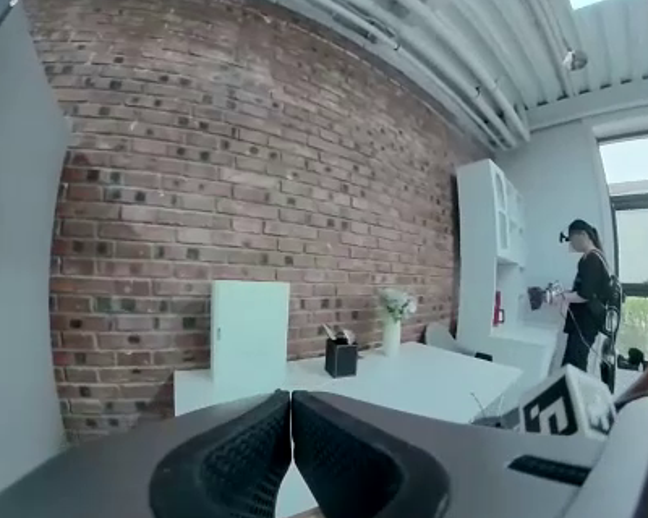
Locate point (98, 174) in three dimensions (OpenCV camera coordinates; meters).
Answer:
(-0.660, -0.273, 0.529)

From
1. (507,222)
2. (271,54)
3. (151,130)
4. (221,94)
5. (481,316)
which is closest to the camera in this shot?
(151,130)

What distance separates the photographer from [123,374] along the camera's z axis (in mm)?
543

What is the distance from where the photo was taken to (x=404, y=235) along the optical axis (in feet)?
4.73

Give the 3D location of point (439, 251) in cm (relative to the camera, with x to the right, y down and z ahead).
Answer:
(84.1, -5.9, 173.8)

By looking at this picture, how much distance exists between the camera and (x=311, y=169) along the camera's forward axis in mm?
1037

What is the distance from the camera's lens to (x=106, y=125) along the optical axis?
536mm

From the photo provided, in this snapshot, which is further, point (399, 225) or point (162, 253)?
point (399, 225)

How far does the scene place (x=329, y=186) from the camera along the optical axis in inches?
43.17

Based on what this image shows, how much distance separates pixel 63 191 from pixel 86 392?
0.62m

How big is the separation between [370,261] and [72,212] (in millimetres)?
1224

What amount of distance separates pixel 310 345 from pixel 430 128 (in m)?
1.85

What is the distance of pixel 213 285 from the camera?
646mm

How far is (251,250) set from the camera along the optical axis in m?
0.85

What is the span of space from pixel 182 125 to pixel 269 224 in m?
0.47

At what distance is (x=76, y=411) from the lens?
1.399 feet

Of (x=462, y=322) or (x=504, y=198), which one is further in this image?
(x=504, y=198)

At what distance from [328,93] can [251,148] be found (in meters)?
0.58

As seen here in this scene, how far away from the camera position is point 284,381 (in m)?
0.72

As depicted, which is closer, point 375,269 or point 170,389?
point 170,389

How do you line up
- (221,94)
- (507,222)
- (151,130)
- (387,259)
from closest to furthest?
(151,130)
(221,94)
(387,259)
(507,222)

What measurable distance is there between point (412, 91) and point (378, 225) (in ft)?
4.11

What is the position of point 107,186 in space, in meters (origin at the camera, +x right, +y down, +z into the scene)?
(-0.633, -0.232, 0.549)
